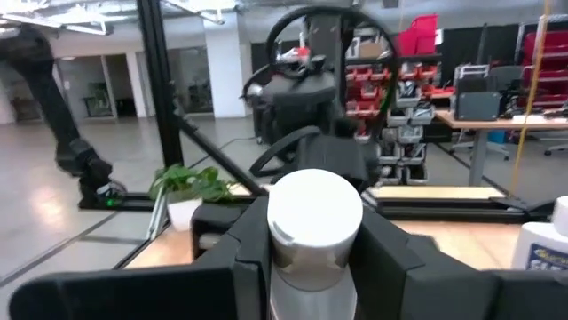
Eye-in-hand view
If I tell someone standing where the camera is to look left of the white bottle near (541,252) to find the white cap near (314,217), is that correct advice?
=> Yes
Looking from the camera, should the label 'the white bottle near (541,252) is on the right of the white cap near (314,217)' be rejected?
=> No
